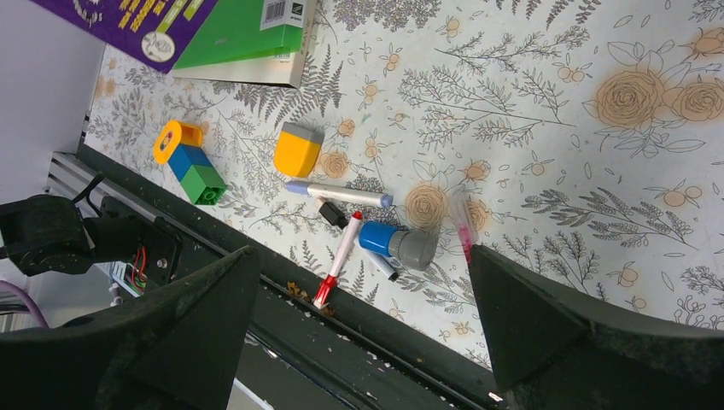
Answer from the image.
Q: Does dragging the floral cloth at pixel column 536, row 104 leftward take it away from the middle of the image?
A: no
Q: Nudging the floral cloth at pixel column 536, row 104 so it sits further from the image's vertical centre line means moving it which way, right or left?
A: right
